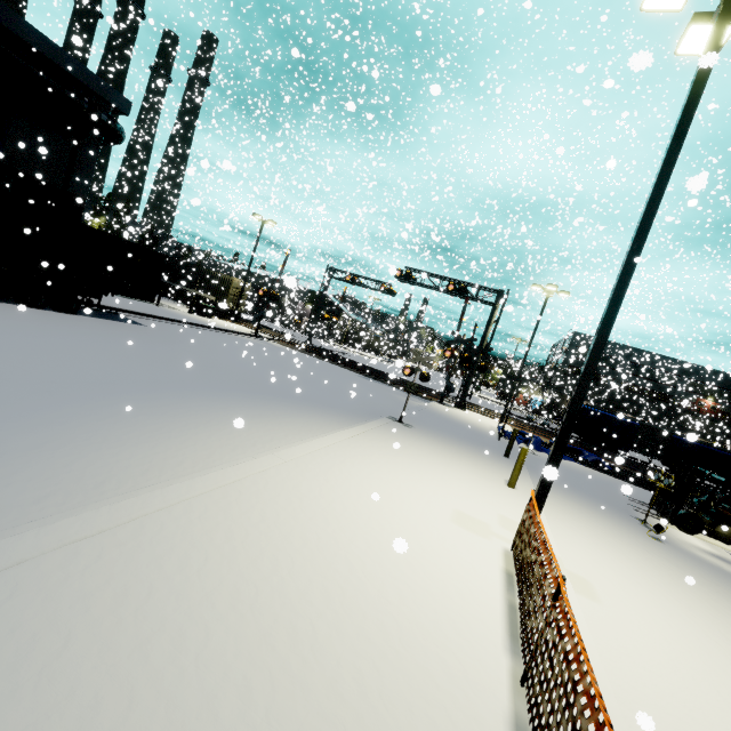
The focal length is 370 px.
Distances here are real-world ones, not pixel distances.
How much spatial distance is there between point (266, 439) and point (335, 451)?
5.23 ft

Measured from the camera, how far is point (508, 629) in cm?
414

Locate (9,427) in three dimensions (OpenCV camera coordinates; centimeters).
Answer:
(-516, 90, 530)

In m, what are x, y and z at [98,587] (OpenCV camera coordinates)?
(-2.16, 1.80, 2.96)

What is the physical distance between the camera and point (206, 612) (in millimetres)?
3059

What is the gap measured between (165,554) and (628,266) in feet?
24.9

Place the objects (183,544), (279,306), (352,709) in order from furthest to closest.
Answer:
(279,306) → (183,544) → (352,709)

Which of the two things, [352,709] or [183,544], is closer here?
[352,709]

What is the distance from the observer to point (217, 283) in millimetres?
35406

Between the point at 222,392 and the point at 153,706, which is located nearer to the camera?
the point at 153,706

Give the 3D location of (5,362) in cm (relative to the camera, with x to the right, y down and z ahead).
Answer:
(-752, -6, 763)

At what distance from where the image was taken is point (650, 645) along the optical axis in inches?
199

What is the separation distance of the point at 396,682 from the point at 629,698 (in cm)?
291

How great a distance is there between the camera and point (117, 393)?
800cm

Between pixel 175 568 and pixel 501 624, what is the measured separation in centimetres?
359

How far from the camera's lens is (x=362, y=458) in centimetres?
834

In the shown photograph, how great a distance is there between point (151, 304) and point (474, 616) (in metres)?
28.7

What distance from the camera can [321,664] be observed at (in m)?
2.94

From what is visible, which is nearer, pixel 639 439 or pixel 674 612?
pixel 674 612

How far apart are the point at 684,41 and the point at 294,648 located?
36.7 feet

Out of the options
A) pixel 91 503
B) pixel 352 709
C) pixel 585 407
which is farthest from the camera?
pixel 585 407

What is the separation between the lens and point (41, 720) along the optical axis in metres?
2.04

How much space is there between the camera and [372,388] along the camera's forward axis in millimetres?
23234
